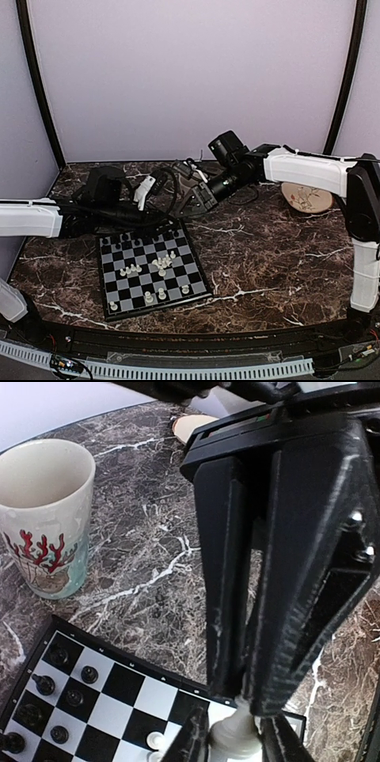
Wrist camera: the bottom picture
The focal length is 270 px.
Query: Is the cream mug located at column 43, row 515 rightward of where the gripper currently is? (yes/no)
Result: no
Query: Teleop check — nudging the hand 5.2 inches forward, would it still be short of the cream mug located at column 43, row 515? (yes/no)
Result: no
Query: Work out whether, in its camera frame, the gripper shifts up or down to point straight at the cream mug located at column 43, row 515. Reply in plain English.
Result: That's a move up.
